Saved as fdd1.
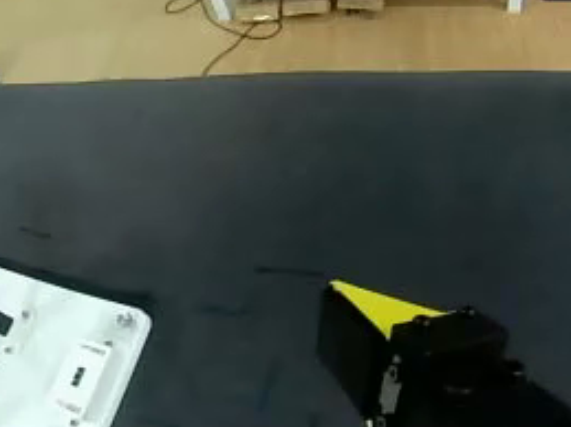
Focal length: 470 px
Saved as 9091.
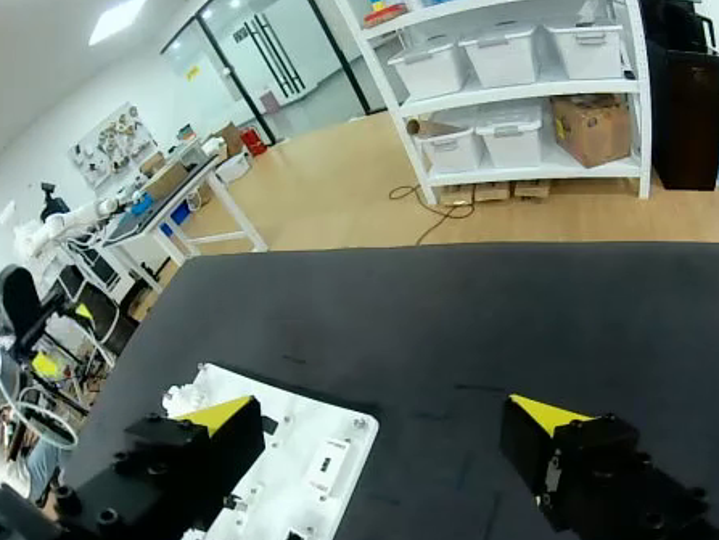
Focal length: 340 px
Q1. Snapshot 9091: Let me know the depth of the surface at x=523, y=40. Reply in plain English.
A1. The camera is 936 millimeters from the surface at x=523, y=40.

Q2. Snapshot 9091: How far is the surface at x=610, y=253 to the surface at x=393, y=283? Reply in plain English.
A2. I get 251 millimeters.

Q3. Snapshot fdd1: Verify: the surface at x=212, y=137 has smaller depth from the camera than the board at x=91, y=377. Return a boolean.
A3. False

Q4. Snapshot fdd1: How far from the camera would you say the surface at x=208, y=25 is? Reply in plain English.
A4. Maybe 1618 millimeters.

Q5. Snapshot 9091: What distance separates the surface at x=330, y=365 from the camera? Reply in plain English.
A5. Roughly 360 millimeters from the viewpoint.

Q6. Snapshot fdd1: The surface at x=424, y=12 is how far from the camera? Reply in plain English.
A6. The camera is 1423 millimeters from the surface at x=424, y=12.

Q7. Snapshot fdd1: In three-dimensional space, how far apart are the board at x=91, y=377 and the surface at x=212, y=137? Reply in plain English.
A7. Roughly 210 millimeters.

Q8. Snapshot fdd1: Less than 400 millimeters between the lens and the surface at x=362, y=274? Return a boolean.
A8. True

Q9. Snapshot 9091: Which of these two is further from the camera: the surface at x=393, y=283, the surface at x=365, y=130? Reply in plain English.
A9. The surface at x=365, y=130 sits farther back.

